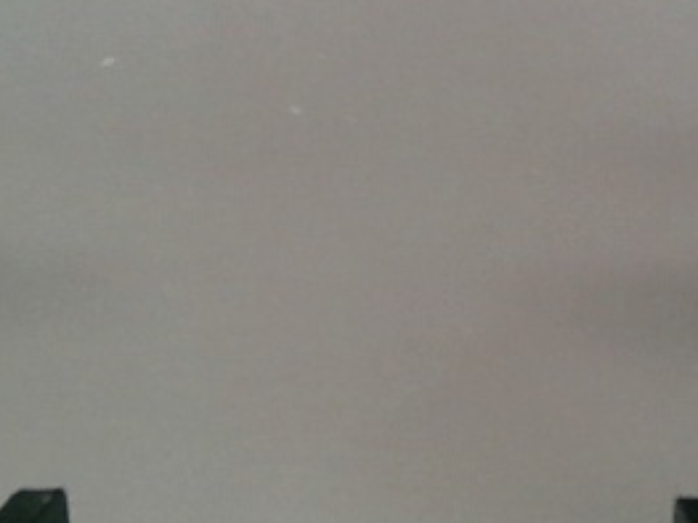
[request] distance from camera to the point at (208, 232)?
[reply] About 56 cm.
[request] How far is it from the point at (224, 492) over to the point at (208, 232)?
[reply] About 16 cm.
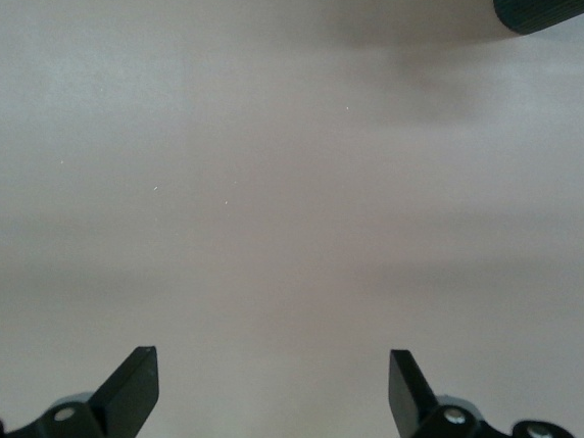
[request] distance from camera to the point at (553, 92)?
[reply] About 52 cm.
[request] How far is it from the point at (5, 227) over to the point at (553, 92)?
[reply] About 79 cm.
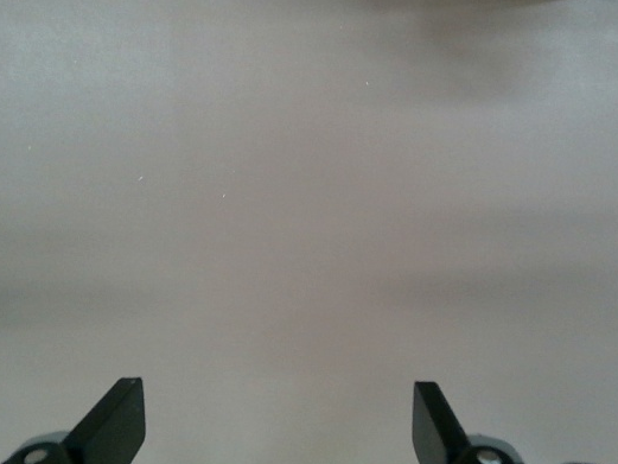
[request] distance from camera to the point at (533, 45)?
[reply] About 51 cm.
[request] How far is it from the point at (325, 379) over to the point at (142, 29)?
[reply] About 48 cm.
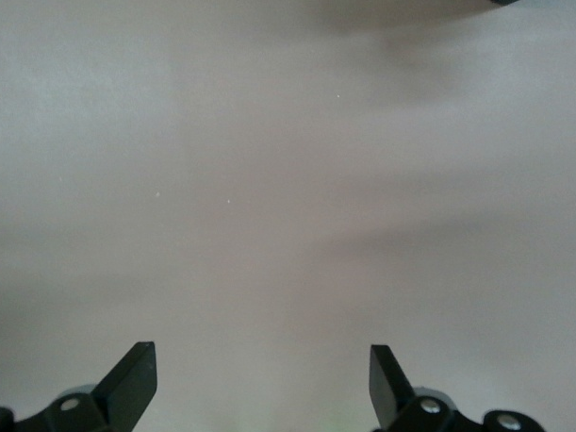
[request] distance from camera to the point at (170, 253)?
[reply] About 54 cm.
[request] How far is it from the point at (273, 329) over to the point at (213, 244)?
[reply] About 17 cm.
